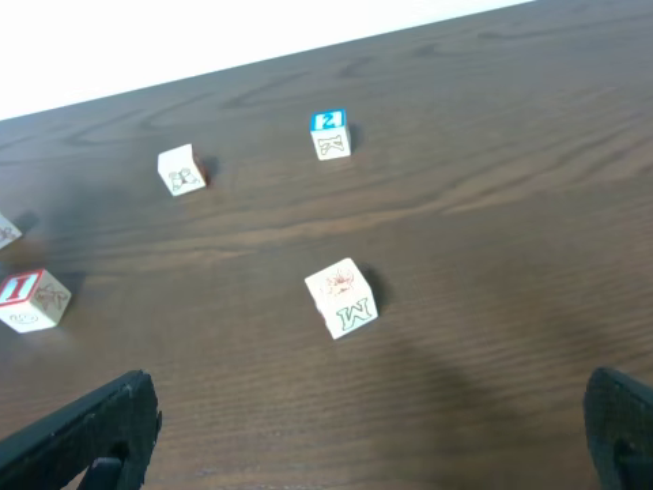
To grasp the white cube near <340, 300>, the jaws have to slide left.
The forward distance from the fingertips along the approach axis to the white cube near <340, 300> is 14.2 cm.
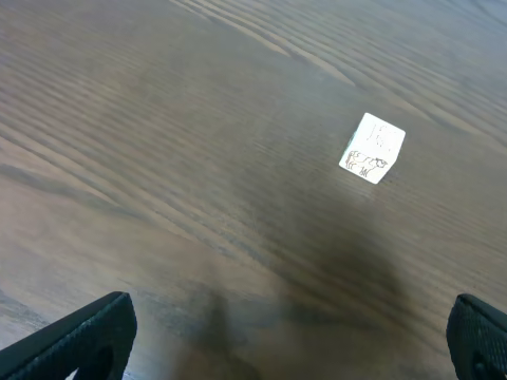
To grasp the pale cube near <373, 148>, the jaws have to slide right.
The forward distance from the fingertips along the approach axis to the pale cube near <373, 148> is 13.6 cm.
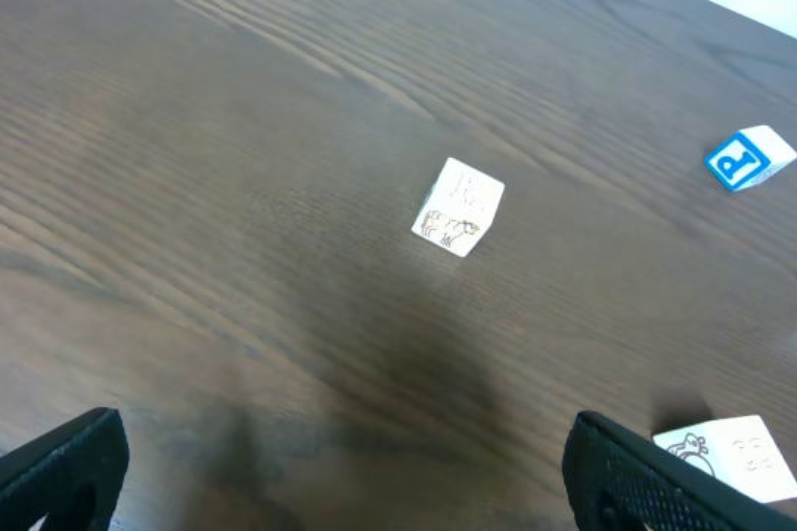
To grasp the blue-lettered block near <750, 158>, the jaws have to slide right.
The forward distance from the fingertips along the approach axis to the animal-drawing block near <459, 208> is 13.6 cm.
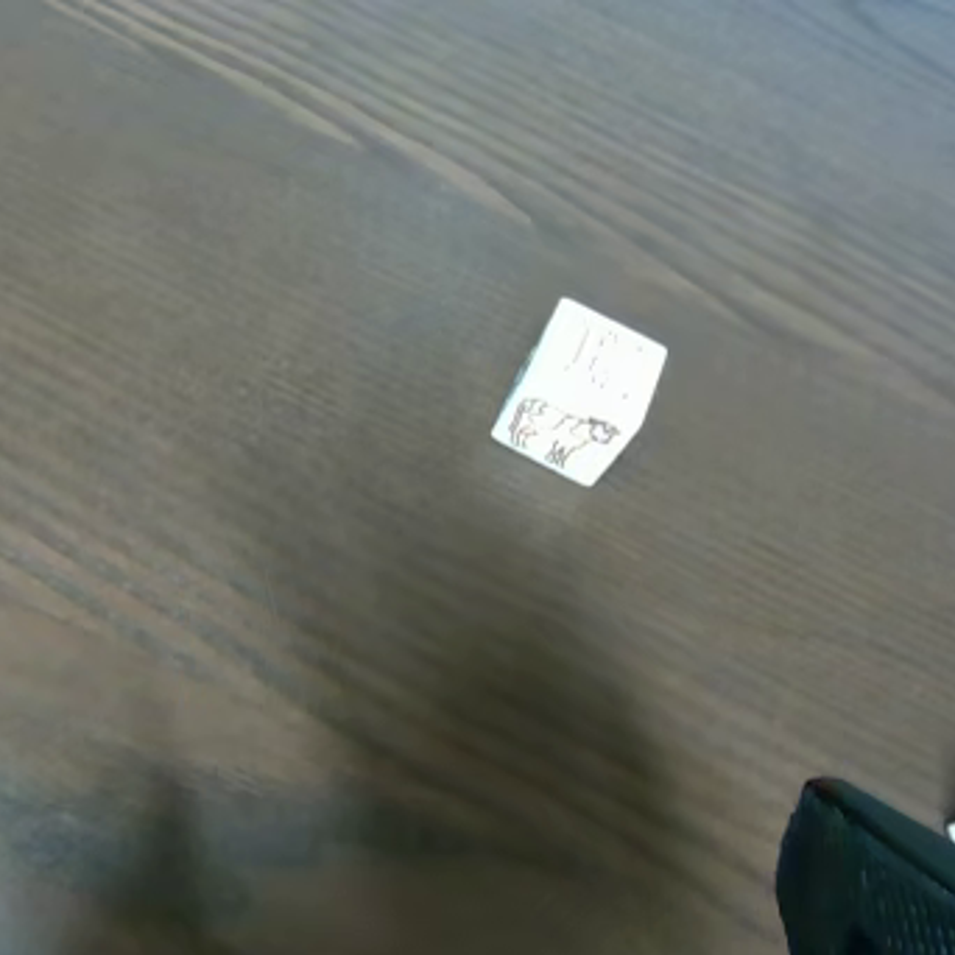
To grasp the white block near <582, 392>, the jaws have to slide right.
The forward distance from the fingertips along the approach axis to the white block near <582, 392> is 13.6 cm.
